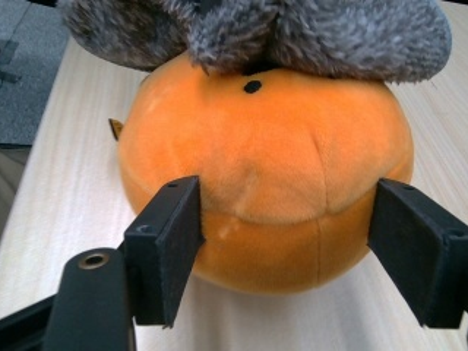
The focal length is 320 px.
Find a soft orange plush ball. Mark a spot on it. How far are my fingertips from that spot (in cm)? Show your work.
Where the fingertips would meet: pixel (279, 194), depth ≈ 11.2 cm
Soft orange plush ball: pixel (290, 138), depth ≈ 8.7 cm
Forward = object depth − fingertip depth = 8.7 − 11.2 = -2.5 cm
Right of the fingertips ≈ 0.1 cm
Down from the fingertips ≈ -1.7 cm
Distance = √(forward² + right² + down²) = √((-2.5)² + 0.1² + (-1.7)²) = 3.0 cm
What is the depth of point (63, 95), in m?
0.217
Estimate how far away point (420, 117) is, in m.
0.290
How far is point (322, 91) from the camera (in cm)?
9.2
